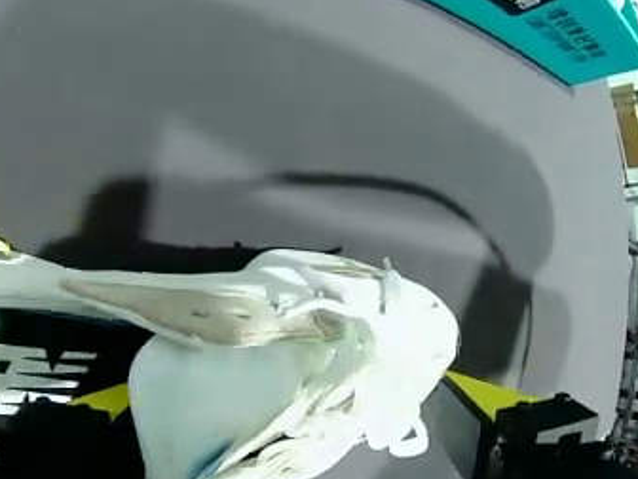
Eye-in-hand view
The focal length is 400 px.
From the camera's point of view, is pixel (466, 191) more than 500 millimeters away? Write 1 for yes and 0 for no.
0
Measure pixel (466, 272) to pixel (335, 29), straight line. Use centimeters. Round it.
21 centimeters
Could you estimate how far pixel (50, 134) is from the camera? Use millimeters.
160 millimeters
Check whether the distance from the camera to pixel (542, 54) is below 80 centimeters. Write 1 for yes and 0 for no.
1
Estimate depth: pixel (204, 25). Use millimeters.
203 millimeters
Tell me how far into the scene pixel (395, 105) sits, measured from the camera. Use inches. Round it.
11 inches
